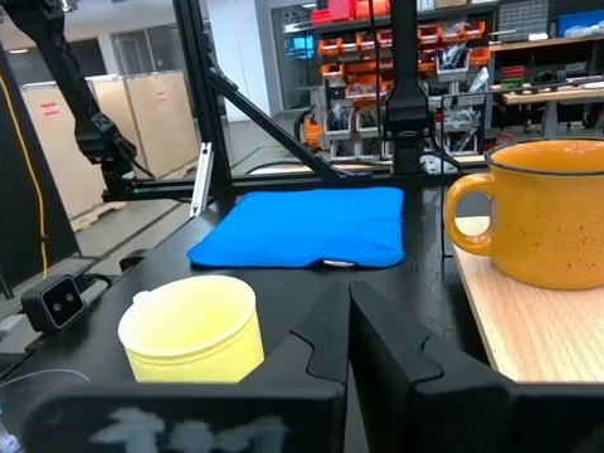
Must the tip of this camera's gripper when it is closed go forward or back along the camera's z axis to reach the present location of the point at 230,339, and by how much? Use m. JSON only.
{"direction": "forward", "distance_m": 0.134}

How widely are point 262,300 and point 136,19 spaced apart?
5.091m

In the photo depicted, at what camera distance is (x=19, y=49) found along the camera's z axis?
3309 millimetres

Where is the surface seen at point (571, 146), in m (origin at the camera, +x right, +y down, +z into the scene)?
(0.228, -0.067, 0.339)

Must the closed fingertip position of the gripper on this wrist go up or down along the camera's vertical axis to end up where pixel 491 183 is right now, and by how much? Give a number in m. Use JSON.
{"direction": "up", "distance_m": 0.053}

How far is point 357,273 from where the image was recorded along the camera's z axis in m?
0.451

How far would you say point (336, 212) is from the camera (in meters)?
0.621

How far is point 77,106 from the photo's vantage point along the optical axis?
0.745 m

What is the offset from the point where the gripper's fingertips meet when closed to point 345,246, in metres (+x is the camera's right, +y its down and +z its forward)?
(0.043, 0.006, 0.404)

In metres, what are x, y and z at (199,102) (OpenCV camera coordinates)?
(-0.186, -0.225, 0.740)

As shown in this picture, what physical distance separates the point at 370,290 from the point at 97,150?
833 mm

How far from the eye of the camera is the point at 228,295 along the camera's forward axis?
28.1 cm

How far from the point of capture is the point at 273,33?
4.690 meters

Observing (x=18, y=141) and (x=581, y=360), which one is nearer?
(x=581, y=360)

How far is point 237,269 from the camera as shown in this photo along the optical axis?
19.43 inches

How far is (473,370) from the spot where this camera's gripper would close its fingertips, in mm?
51

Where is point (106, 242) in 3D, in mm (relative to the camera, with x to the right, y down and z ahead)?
(-1457, 118, 3031)

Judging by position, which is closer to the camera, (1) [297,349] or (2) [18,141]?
(1) [297,349]

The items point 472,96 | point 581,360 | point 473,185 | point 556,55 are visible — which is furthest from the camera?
point 556,55

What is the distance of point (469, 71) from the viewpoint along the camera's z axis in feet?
6.961

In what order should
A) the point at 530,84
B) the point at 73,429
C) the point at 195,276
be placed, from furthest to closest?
the point at 530,84 > the point at 195,276 > the point at 73,429

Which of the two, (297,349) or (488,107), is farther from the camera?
(488,107)

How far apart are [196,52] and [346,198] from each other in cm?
36.7

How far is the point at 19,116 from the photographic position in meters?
2.431

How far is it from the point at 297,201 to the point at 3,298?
2439 mm

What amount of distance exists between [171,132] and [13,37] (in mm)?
1448

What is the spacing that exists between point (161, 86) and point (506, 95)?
3171 millimetres
